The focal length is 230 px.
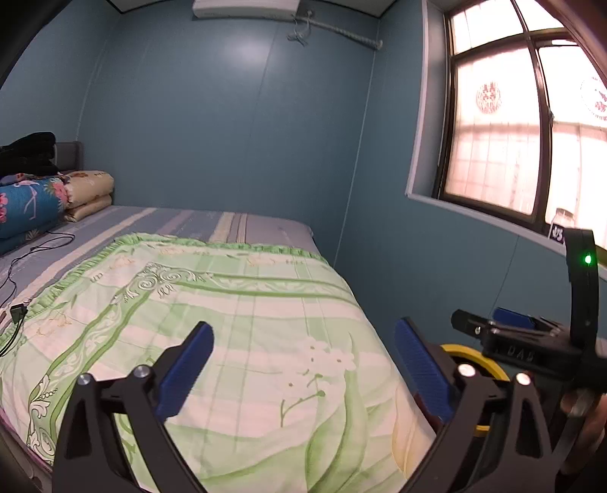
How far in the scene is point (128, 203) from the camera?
62.26 inches

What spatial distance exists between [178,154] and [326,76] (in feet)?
4.393

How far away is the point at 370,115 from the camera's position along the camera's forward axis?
151.6 centimetres

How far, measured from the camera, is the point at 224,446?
0.746 ft

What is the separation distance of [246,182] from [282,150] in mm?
372

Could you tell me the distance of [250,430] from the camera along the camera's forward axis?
0.864 feet

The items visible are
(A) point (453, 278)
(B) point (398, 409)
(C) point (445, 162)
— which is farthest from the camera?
(C) point (445, 162)

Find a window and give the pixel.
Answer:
[505,124]

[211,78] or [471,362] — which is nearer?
[471,362]

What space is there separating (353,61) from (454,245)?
5.763ft

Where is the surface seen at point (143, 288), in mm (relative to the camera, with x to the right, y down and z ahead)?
(-452, 88, 542)

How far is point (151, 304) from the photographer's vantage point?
0.492 metres

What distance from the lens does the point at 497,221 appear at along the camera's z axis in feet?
1.728

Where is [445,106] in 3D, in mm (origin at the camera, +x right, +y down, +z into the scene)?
(779, -830, 902)

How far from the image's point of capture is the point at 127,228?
1.054 meters

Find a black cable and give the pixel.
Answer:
(14, 261)

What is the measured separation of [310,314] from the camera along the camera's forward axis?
0.571 meters

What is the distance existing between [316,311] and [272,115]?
1576 mm
